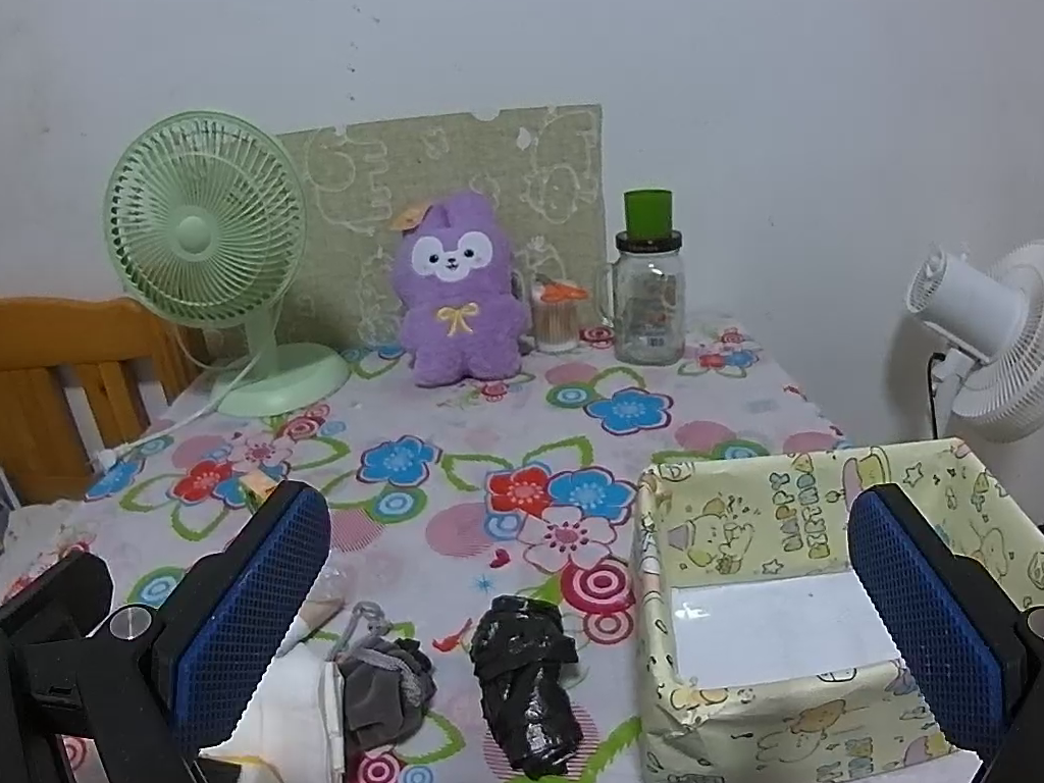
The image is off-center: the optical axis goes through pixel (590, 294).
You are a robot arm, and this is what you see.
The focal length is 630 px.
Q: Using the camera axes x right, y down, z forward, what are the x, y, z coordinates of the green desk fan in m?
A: (-0.353, -0.099, 0.496)
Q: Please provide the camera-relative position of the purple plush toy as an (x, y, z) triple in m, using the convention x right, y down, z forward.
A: (-0.130, 0.013, 0.660)
